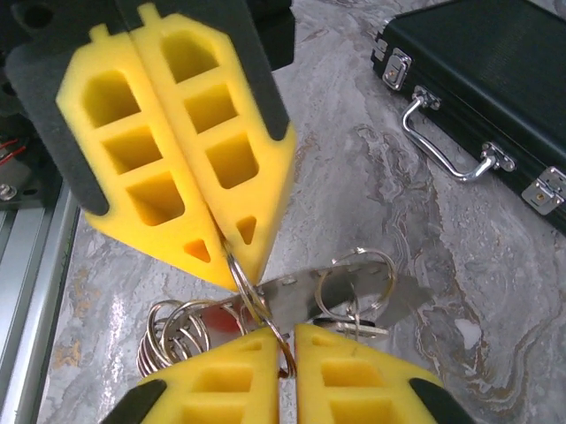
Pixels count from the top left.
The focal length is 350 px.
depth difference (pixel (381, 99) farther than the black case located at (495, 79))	0.07 m
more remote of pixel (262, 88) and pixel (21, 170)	Pixel (21, 170)
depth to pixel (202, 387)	0.07 m
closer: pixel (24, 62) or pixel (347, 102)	Pixel (24, 62)
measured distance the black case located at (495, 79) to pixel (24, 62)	0.37 m
